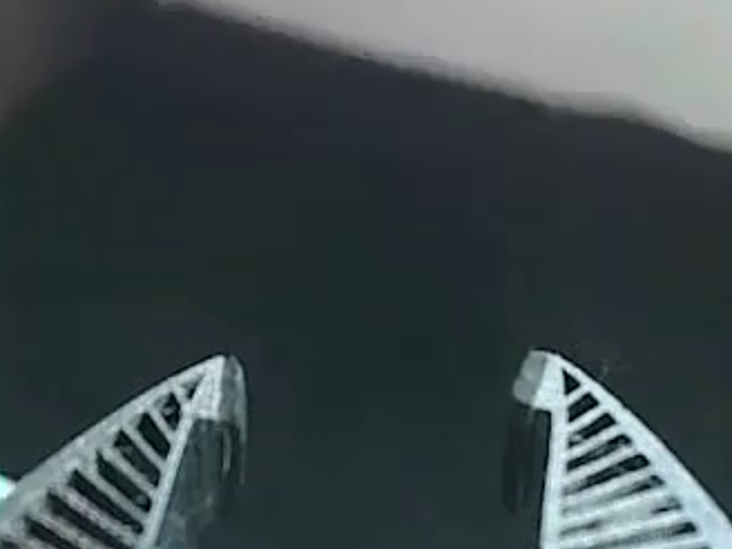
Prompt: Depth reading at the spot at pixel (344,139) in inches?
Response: 25.3

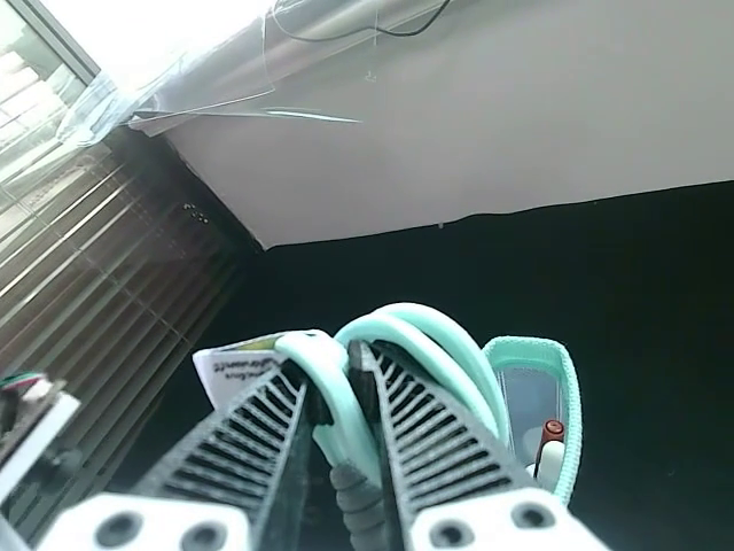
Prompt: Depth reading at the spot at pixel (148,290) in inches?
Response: 24.7

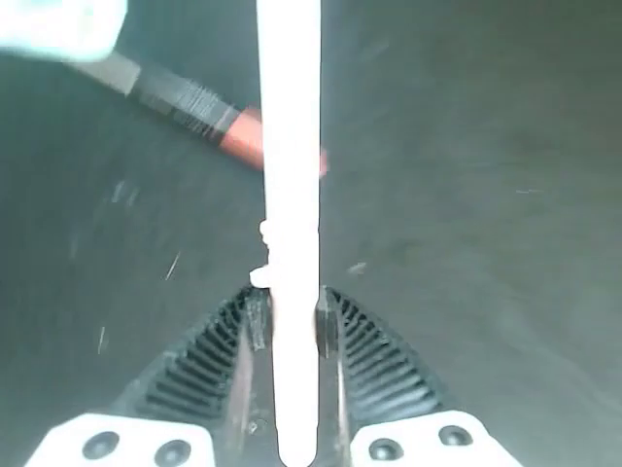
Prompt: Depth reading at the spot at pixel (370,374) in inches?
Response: 3.7

